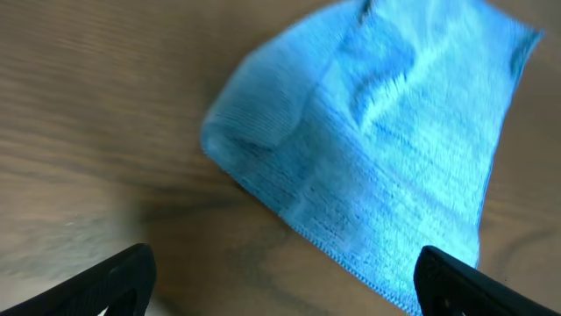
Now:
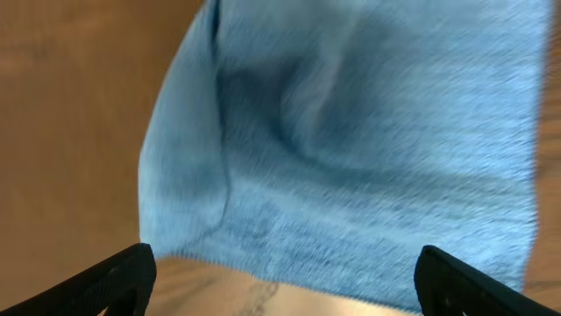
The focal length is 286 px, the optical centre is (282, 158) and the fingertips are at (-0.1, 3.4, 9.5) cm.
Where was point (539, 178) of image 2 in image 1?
[480, 231]
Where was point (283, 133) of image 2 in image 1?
[355, 108]
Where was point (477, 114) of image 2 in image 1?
[459, 171]
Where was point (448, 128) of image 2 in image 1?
[443, 170]
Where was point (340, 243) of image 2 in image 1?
[356, 217]
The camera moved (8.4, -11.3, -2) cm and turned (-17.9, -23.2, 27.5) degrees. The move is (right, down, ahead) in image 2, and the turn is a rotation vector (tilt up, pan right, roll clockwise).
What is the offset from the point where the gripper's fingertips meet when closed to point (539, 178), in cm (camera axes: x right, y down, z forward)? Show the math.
Match in image 1: (480, 231)
Lens distortion: small
Without the rotation = (480, 231) rotated by (17.9, 23.2, -27.5) degrees = (741, -41)
Shift in y = -41 - 178 = -219 px
Pixels from centre = -41 - 158 = -199 px
Depth = (focal length × move down - pixels from centre × move ahead) / shift = (286 × (-11.3) - (-199) × (-2)) / (-219) = (-3231.8 - 398) / (-219) = -3629.8 / (-219) = 16.6 cm
Right of the camera ≈ 15.2 cm
Down from the camera ≈ 1.2 cm
From the fingertips = (right, down, depth) - fingertips = (15.2, 1.2, 16.6) - (-0.1, 3.4, 9.5) = (15.3, -2.2, 7.1) cm
Would closing now pinch that exact spot? no
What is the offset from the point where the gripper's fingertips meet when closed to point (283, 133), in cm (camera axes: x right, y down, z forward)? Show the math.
Match in image 1: (355, 108)
Lens distortion: small
Without the rotation = (355, 108) rotated by (17.9, 23.2, -27.5) degrees = (447, -88)
Shift in y = -88 - 133 = -221 px
Pixels from centre = -88 - 158 = -246 px
Depth = (focal length × move down - pixels from centre × move ahead) / shift = (286 × (-11.3) - (-246) × (-2)) / (-221) = (-3231.8 - 492) / (-221) = -3723.8 / (-221) = 16.8 cm
Right of the camera = (x - centre x) × depth / focal length = (283 - 282) × 16.8 / 286 = 0.1 cm
Down from the camera = (y - centre y) × depth / focal length = (133 - 158) × 16.8 / 286 = -1.5 cm
From the fingertips = (right, down, depth) - fingertips = (0.1, -1.5, 16.8) - (-0.1, 3.4, 9.5) = (0.2, -4.9, 7.3) cm
Would closing now pinch that exact spot? no
